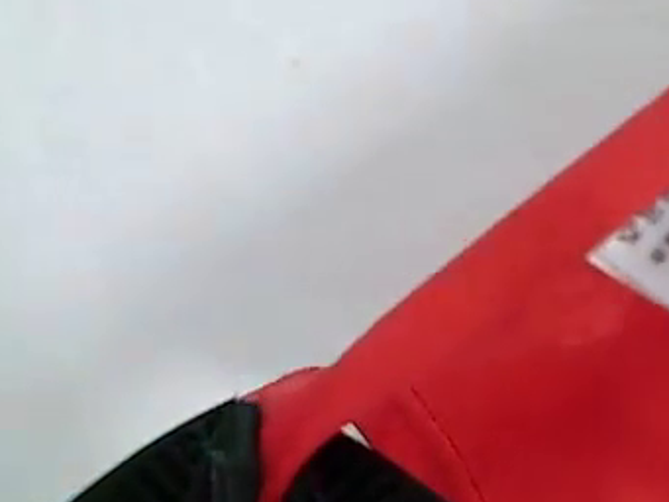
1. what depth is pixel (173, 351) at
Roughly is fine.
10 inches or so.
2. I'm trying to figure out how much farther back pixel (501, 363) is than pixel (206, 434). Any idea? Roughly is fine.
It's 3 inches deeper.
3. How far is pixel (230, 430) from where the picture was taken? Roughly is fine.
Looks like 5 inches.
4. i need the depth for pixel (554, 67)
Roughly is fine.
It's about 10 inches away.
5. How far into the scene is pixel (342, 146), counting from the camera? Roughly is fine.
About 10 inches from the camera.
